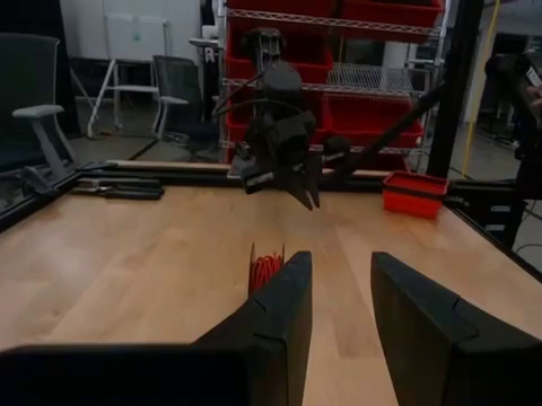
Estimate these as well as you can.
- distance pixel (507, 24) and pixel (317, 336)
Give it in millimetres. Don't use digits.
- Five thousand eight hundred twenty-one millimetres
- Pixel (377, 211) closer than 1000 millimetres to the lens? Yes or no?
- Yes
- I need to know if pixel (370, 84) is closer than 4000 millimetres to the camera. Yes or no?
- Yes
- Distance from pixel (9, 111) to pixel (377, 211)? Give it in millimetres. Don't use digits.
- Two thousand seventy-four millimetres
